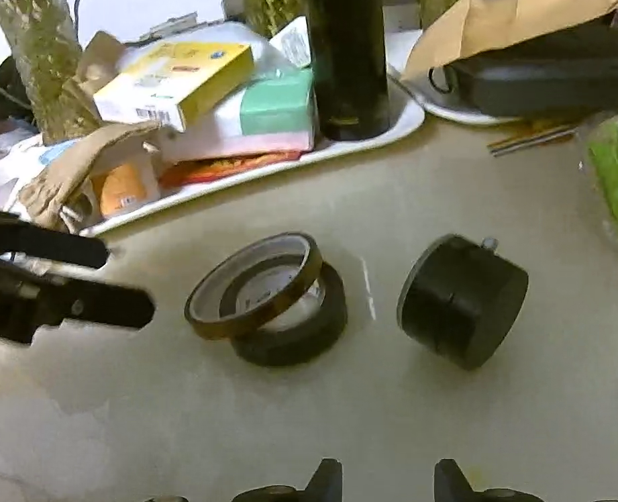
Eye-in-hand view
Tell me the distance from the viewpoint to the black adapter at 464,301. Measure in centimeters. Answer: 21.3
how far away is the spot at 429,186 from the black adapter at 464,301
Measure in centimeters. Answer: 18.0
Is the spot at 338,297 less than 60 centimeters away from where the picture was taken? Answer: Yes.
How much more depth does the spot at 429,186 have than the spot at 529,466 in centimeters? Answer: 18.0
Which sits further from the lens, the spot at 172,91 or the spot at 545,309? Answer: spot at 172,91
